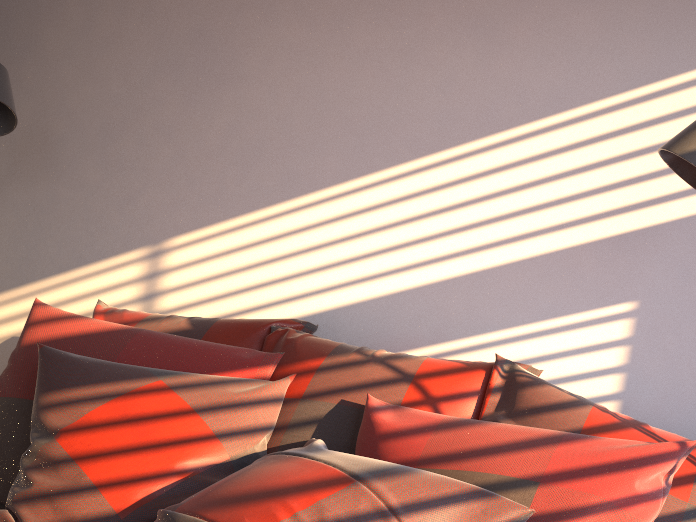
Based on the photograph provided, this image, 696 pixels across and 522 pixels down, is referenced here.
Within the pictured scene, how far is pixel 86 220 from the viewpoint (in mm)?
3150

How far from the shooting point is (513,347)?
7.68 feet

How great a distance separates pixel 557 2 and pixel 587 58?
0.18 metres

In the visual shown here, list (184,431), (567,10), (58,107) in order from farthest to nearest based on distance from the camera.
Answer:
(58,107)
(567,10)
(184,431)

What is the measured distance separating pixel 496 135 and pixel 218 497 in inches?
51.4

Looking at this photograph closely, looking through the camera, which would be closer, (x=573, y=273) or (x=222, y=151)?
(x=573, y=273)

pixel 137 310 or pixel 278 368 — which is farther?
pixel 137 310

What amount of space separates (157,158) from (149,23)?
0.46 meters

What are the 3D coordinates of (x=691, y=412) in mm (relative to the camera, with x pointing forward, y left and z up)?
(2099, -841, -369)

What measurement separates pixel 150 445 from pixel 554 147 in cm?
127

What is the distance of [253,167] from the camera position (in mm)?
2824

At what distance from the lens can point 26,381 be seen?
2.26 meters

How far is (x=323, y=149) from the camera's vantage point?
2.70 meters

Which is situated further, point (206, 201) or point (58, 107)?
point (58, 107)

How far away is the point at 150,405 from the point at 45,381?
0.27 meters

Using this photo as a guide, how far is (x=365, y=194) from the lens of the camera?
103 inches

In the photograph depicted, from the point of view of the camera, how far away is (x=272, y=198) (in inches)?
109

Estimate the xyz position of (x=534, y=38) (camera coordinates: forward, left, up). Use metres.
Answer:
(2.41, -0.50, 0.59)

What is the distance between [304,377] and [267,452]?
0.72 feet

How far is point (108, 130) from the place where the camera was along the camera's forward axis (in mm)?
3137

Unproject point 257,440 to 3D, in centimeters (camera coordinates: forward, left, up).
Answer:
(203, 21, -41)

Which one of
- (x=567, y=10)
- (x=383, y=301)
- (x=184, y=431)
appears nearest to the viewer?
(x=184, y=431)

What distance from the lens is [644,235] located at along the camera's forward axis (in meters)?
2.20
